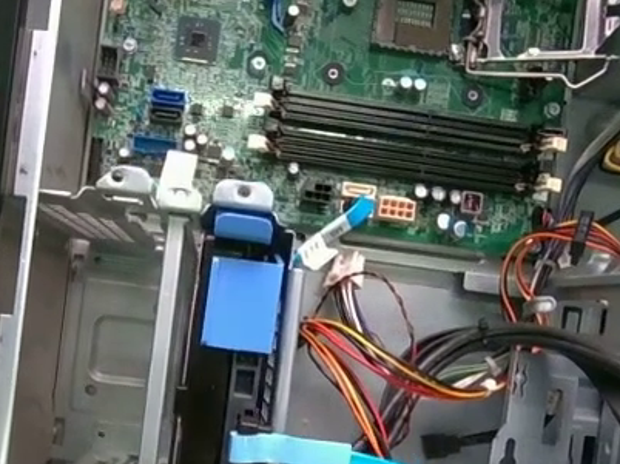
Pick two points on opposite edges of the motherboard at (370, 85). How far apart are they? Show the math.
Actual size ≈ 24.3 cm
Edge pixels: (100, 60), (563, 103)
Apparent size = sqrt((563 - 100)^2 + (103 - 60)^2) = 465 px
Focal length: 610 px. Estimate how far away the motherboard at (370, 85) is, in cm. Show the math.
Distance from the camera = focal length * actual size / apparent size = 610 * 24.3 / 465 = 31.9 cm
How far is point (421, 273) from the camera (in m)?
0.334
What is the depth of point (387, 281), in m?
0.332
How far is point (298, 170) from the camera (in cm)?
31.2
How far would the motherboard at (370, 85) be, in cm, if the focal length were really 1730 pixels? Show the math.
Distance from the camera = focal length * actual size / apparent size = 1730 * 24.3 / 465 = 90.4 cm
